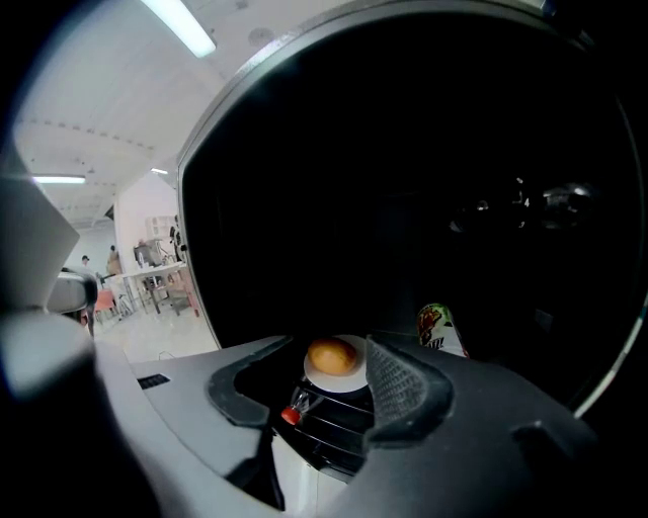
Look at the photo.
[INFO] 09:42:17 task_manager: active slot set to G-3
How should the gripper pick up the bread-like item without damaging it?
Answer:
Grip it gently from the sides so that it doesn't get squashed.
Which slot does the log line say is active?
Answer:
The active slot is G-3.
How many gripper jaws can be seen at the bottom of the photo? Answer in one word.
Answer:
Two
how far away is the printed can at (437, 327) from the camera in this shot
Answer:
25.0cm
Estimate the distance from the camera to the white plate at (347, 380).
Answer:
25.0cm
How far from the printed can at (437, 327) is the white plate at (347, 380)?
Answer:
20.4cm
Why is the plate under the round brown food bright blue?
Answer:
It isn't blue; it's white.
